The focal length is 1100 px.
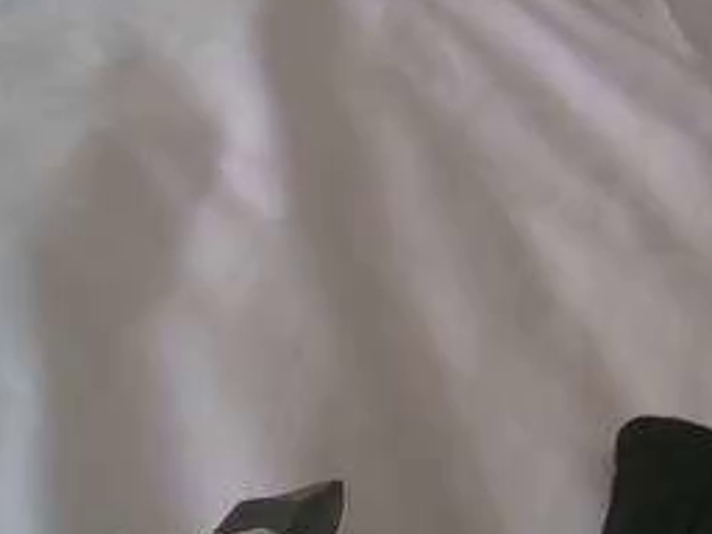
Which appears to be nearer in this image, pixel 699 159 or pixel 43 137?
pixel 43 137

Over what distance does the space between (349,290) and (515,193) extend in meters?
0.12

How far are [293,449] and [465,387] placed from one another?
0.200 ft

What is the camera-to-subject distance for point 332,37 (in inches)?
20.50

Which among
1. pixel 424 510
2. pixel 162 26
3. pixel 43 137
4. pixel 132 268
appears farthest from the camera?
pixel 162 26

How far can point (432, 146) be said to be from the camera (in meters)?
0.43

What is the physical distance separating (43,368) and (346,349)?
7.6cm

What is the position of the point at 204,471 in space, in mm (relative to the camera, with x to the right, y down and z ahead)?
(-31, 43, 238)

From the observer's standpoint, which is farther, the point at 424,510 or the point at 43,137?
the point at 43,137

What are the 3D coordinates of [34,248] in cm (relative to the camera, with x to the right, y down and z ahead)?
(-7.8, -0.5, 29.0)

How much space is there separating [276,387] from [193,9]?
26.9 centimetres

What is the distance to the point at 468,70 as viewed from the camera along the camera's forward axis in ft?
1.75

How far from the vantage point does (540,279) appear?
1.172ft

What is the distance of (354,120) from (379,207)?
7.2cm

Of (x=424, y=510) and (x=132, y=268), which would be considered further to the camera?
(x=132, y=268)

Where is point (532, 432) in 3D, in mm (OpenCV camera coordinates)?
(47, 44, 285)

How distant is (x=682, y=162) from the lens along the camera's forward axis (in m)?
0.47

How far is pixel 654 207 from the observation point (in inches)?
16.78

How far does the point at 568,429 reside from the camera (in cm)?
28.8

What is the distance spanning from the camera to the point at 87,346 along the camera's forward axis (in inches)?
10.35

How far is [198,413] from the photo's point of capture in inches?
9.98

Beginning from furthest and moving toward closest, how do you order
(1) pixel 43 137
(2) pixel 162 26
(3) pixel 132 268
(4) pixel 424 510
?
(2) pixel 162 26 > (1) pixel 43 137 > (3) pixel 132 268 > (4) pixel 424 510
